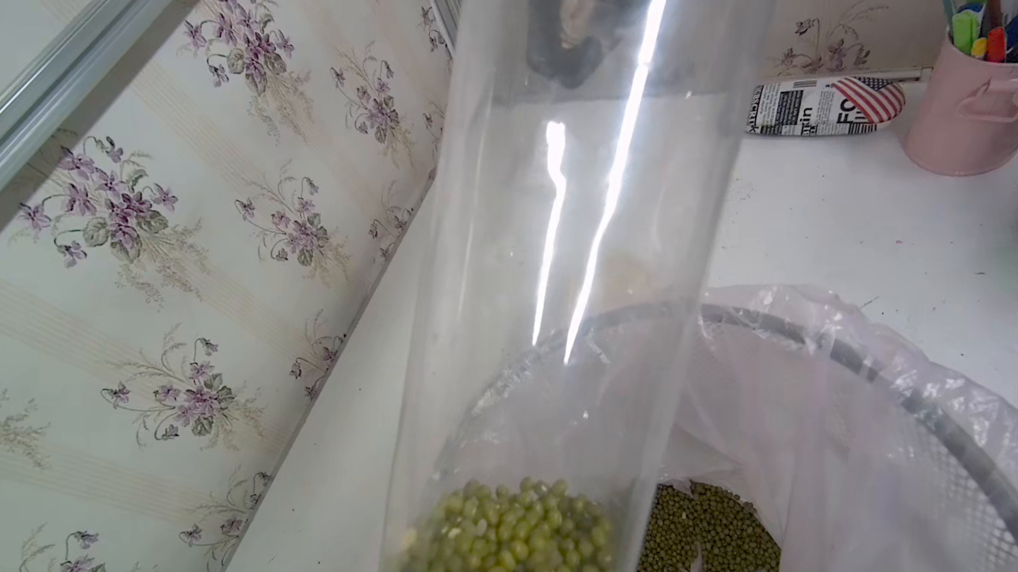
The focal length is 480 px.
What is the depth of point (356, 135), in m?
0.687
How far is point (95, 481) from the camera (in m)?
0.475
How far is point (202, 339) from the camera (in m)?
0.545
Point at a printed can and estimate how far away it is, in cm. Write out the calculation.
Position in the image: (824, 104)
Edge pixels: (826, 77), (827, 135)
Size in the image = √((827 − 826)² + (135 − 77)²) = 58 px
Actual size ≈ 6.3 cm
Depth = focal length × actual size ÷ size in the image = 480 × 6.3 ÷ 58 = 52.1 cm
